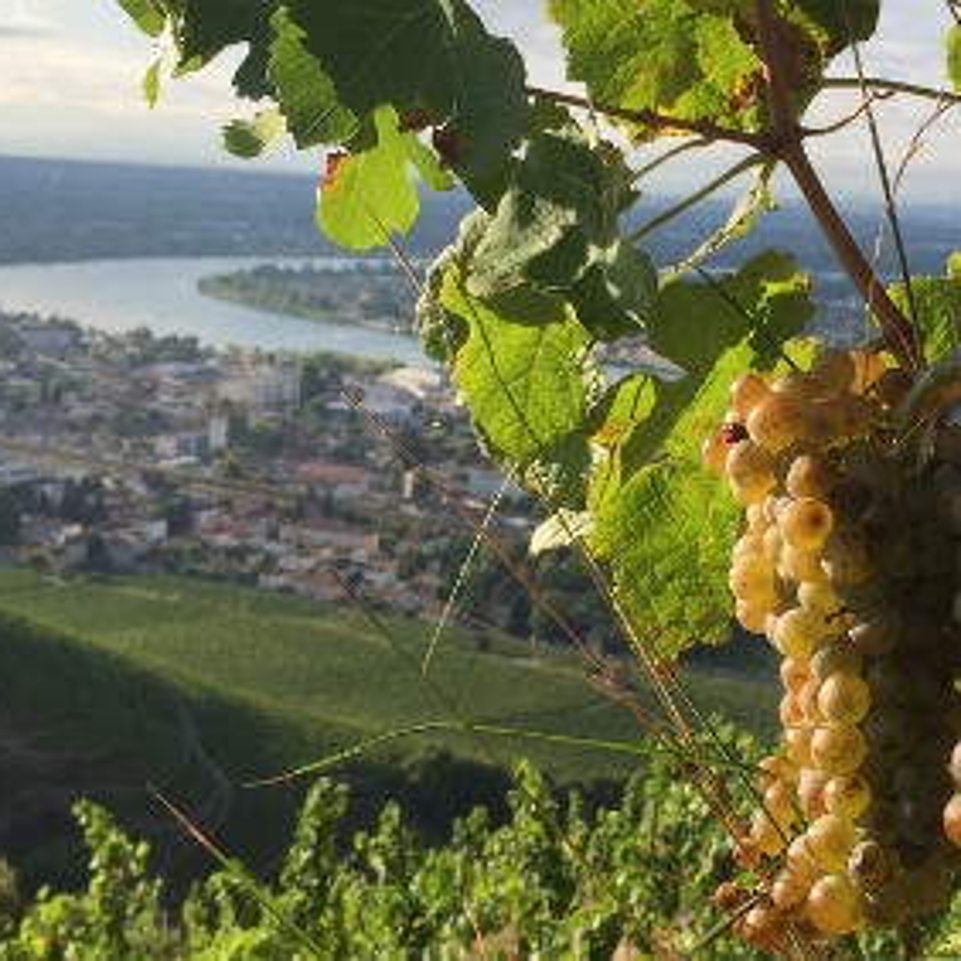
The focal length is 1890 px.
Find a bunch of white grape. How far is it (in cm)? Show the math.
Pixel: (836, 652)
Opposite edges: (816, 359), (857, 925)
Apparent size = sqrt((857 - 816)^2 + (925 - 359)^2) = 567 px
Actual size ≈ 17.2 cm
Depth = focal length * actual size / apparent size = 1890 * 17.2 / 567 = 57.3 cm
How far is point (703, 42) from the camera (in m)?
0.750
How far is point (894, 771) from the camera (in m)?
0.568
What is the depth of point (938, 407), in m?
0.591
